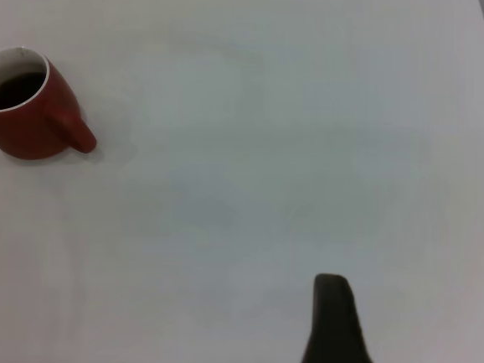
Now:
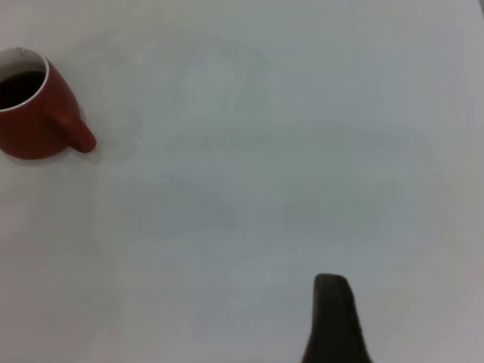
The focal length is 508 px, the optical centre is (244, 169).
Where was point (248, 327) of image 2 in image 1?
[248, 326]
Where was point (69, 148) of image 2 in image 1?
[69, 148]
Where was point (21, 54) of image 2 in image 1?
[21, 54]
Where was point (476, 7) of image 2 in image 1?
[476, 6]
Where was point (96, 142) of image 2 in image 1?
[97, 142]
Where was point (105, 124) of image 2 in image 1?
[106, 124]
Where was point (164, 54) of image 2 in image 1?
[164, 54]
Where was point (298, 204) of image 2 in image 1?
[298, 203]
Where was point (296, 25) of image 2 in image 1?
[296, 25]
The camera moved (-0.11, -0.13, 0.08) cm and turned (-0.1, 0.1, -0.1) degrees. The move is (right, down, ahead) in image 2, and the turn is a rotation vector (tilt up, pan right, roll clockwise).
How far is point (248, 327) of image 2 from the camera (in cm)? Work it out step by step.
In image 1: (248, 326)
Lens distortion: small
Corrected for the turn = (248, 326) rotated by (0.1, -0.1, 0.1) degrees = (247, 325)
Parallax in y = 325 - 327 = -2 px, too small to triangulate
Depth by eye ≈ 46.8 cm
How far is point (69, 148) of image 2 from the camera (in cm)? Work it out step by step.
In image 1: (69, 148)
Lens distortion: small
Corrected for the turn = (69, 148) rotated by (0.1, -0.1, 0.1) degrees = (68, 147)
Parallax in x = 68 - 69 = -1 px, too small to triangulate
Depth by eye ≈ 56.4 cm
